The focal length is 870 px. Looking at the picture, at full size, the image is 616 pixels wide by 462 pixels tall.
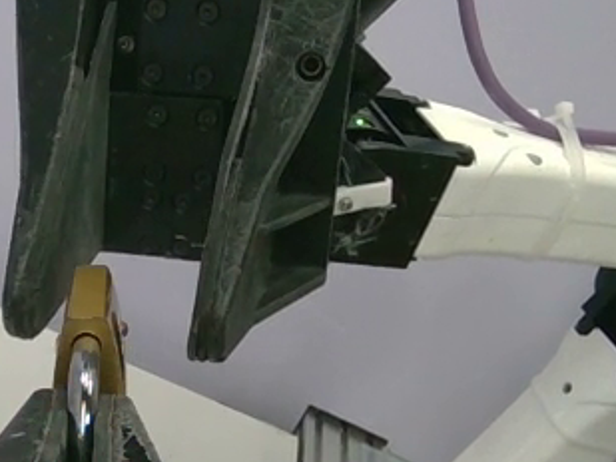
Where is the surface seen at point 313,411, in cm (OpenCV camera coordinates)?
(0.4, 19.4, 93.8)

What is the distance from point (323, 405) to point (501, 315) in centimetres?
20.1

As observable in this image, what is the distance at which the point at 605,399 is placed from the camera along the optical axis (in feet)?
1.703

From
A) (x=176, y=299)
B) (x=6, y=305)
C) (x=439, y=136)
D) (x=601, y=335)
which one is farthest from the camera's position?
(x=176, y=299)

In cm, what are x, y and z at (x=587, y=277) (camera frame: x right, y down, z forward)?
(24.7, 4.6, 86.0)

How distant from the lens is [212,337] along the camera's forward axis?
7.59 inches

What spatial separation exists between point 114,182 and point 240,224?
72mm

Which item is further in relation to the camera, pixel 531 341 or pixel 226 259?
pixel 531 341

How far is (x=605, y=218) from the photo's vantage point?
431 millimetres

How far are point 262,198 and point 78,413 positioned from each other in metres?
0.094

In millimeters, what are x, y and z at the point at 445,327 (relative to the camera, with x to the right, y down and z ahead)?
(129, 96, 887)

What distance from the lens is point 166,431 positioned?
0.807 meters

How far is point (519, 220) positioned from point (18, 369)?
0.527 metres

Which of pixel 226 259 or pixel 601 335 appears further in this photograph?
pixel 601 335

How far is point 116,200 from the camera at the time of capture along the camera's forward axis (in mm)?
261

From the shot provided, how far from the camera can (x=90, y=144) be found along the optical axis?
23.2 cm

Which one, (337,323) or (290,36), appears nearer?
(290,36)

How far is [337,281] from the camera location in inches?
34.22

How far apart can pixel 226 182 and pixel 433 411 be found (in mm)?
762

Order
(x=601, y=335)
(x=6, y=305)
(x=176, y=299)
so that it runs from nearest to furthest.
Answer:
(x=6, y=305) → (x=601, y=335) → (x=176, y=299)

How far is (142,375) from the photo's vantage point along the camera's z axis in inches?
34.02

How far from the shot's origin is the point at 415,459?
0.958 m

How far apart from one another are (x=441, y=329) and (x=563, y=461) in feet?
1.148
